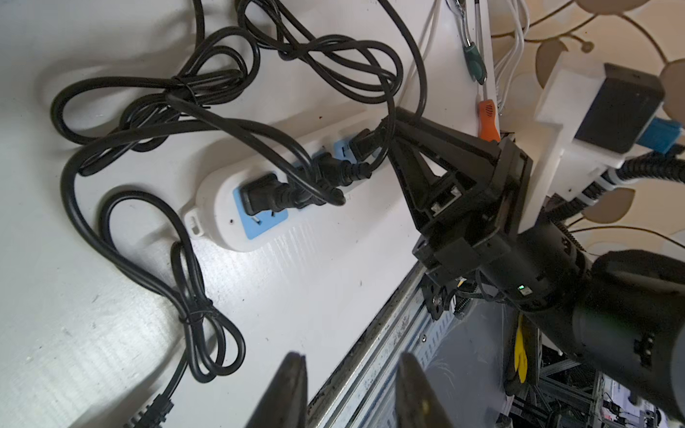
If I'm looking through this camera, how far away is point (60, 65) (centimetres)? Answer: 16
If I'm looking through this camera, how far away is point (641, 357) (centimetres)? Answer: 16
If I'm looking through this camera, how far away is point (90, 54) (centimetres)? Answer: 16
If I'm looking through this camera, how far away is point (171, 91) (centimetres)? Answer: 18
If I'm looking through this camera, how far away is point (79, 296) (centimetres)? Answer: 18
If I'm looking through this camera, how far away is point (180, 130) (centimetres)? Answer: 16
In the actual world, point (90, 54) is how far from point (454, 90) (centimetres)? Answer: 41
